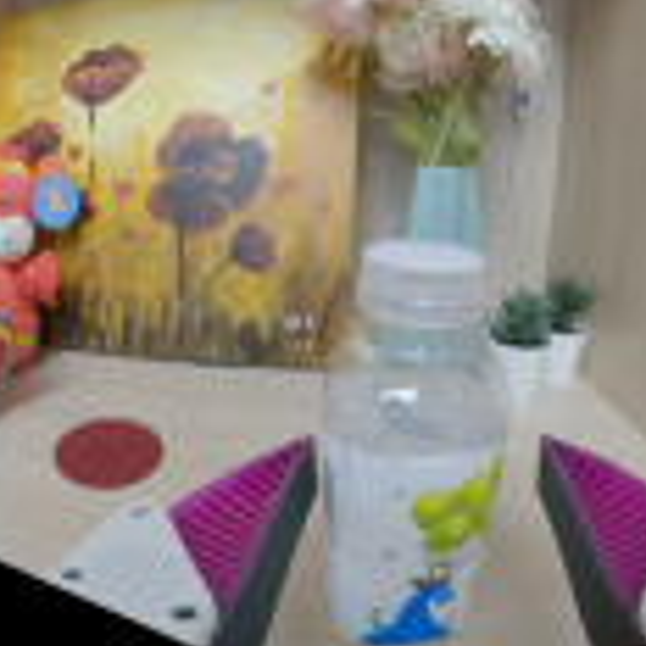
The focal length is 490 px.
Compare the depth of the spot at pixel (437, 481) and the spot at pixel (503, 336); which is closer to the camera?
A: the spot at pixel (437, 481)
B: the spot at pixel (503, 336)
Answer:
A: the spot at pixel (437, 481)
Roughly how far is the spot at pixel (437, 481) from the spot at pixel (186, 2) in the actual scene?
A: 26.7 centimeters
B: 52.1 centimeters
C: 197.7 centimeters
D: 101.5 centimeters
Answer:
B: 52.1 centimeters
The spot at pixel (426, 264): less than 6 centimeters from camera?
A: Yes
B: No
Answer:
B: No
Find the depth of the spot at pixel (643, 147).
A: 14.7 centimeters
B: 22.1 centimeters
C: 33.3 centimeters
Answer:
C: 33.3 centimeters
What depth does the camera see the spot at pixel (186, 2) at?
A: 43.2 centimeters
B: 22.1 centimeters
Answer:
A: 43.2 centimeters
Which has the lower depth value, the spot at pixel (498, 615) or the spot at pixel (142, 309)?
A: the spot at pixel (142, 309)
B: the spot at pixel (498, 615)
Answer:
B: the spot at pixel (498, 615)
